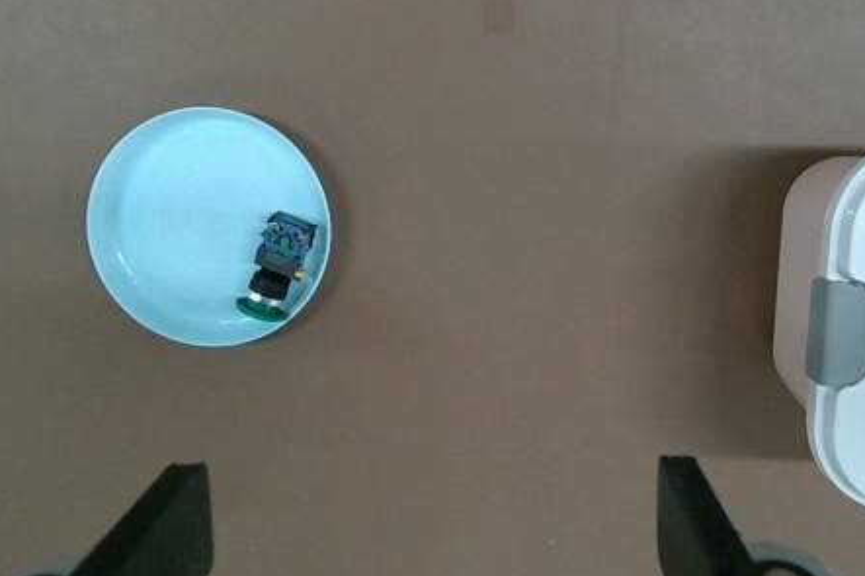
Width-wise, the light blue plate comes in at 17.9 cm.
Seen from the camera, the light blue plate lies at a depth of 58.2 cm.
